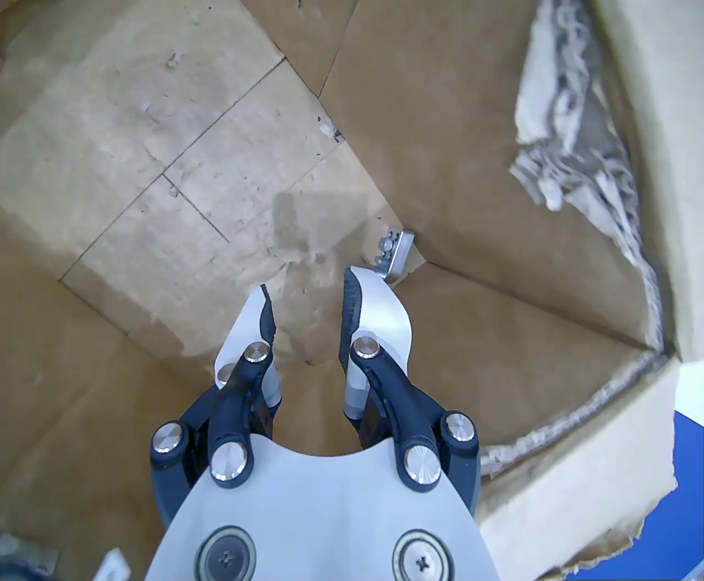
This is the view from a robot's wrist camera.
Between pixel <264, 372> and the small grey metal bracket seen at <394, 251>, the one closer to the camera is pixel <264, 372>.
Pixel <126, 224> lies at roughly 0.18 m from the camera.
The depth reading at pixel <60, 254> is 0.17 m.
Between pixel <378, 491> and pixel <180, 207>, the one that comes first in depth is pixel <378, 491>.
